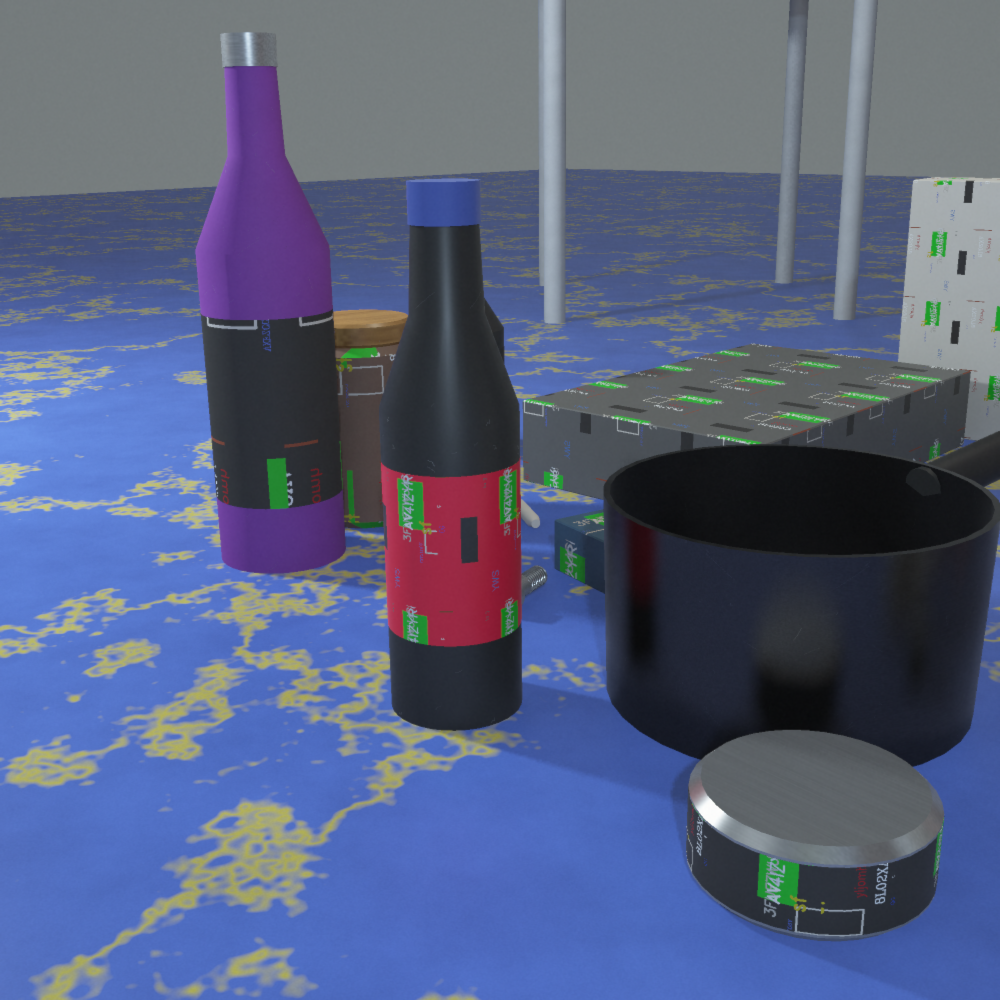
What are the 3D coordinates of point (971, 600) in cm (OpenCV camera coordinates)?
(18.9, 4.0, 49.1)

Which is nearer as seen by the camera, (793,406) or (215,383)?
(215,383)

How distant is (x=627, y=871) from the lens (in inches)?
17.01

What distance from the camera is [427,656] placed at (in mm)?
526

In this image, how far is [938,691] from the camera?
1.618 feet

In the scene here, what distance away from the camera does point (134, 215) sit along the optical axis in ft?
12.04

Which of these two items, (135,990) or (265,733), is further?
(265,733)

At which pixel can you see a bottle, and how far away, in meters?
[451,481], 0.500 meters

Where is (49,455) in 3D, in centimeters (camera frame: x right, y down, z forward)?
(-36.5, -3.6, 99.2)

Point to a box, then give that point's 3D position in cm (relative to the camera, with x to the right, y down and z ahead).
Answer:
(742, 411), at (16.7, -6.1, 84.2)

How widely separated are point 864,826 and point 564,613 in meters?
0.28

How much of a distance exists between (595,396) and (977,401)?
0.33m

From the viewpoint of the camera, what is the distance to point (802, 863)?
0.38 metres

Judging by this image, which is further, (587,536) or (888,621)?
(587,536)

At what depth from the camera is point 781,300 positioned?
1.78 m

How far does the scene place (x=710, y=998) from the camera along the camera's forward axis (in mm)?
369

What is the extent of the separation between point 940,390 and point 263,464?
52.6 cm

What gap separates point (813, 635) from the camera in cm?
47.1

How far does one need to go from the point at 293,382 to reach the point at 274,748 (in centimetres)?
24.6
